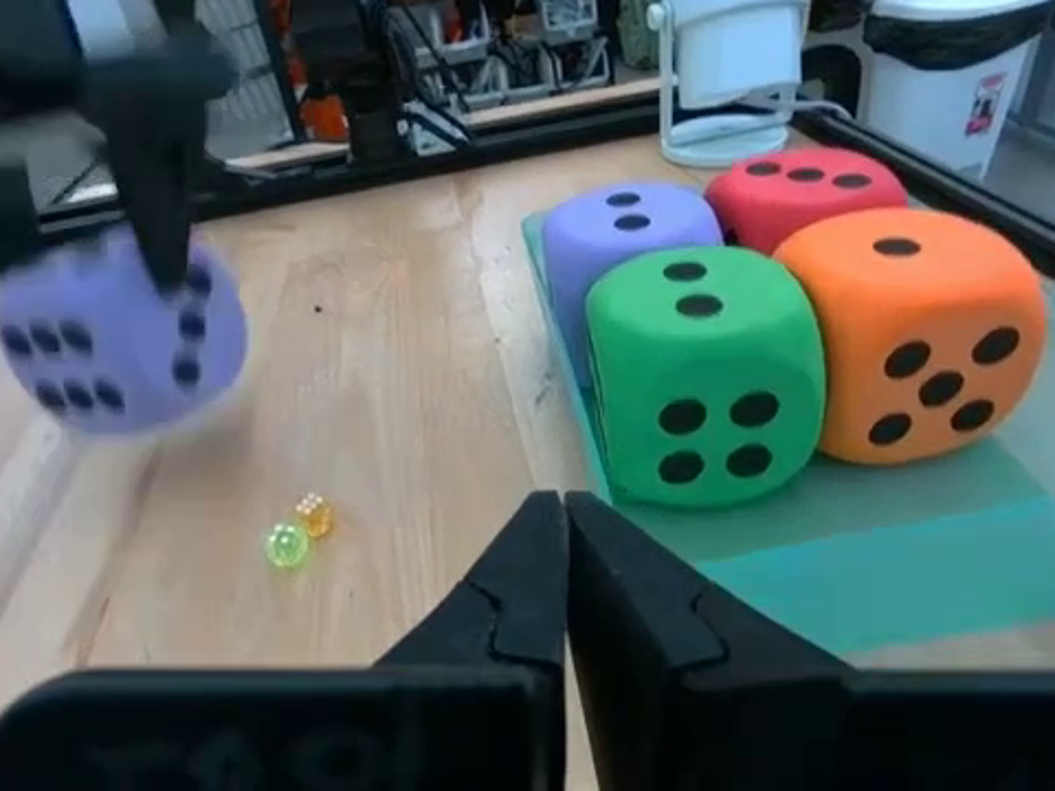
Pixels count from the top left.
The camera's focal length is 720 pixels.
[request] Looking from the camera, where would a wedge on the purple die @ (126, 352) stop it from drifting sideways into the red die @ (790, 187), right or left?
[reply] Right
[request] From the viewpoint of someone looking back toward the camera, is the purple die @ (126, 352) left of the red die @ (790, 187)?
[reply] No
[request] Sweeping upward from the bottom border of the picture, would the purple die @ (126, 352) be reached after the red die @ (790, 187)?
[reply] No
